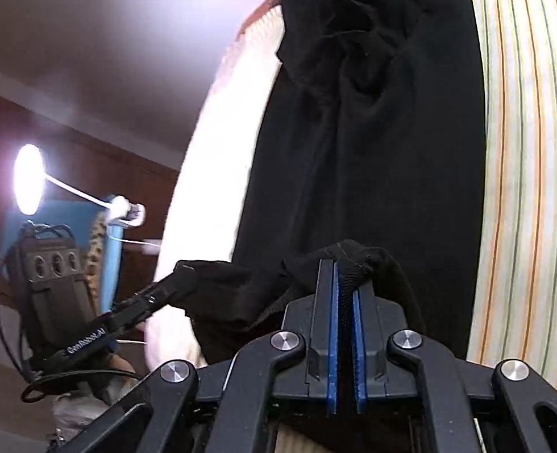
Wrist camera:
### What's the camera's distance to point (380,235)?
7.3 inches

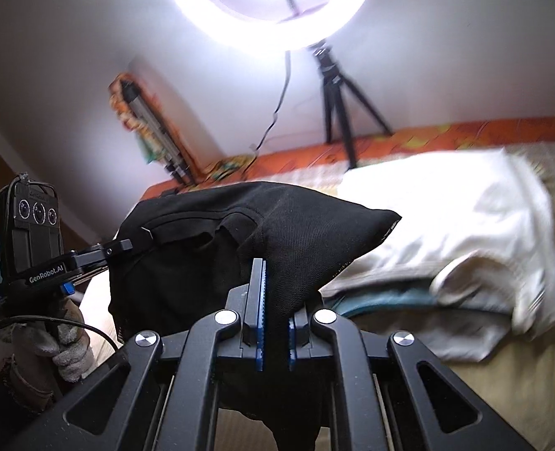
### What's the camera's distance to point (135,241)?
7.7 inches

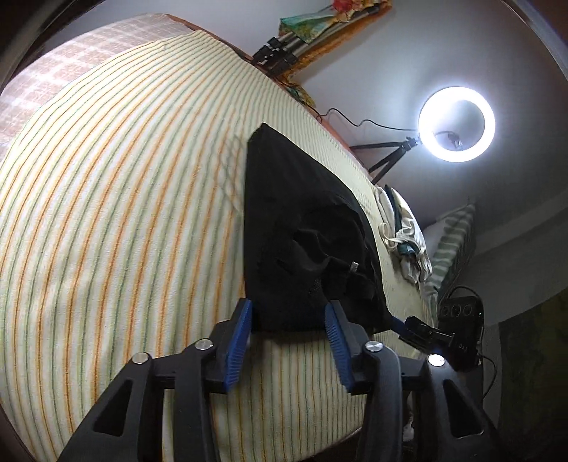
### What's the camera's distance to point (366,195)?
19.0 inches

